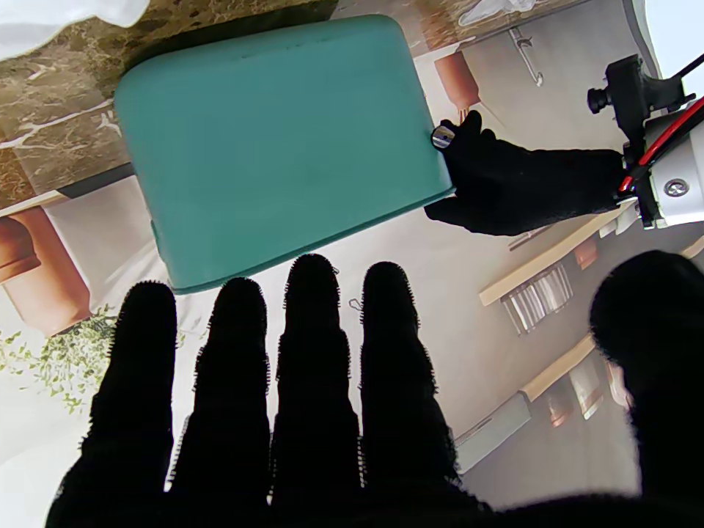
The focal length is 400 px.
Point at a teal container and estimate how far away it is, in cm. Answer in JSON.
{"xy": [275, 118], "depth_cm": 25.1}
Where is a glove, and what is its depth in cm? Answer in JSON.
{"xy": [526, 189], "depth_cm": 28.7}
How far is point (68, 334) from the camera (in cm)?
53.0
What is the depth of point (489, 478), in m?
0.73
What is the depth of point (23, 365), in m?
0.51
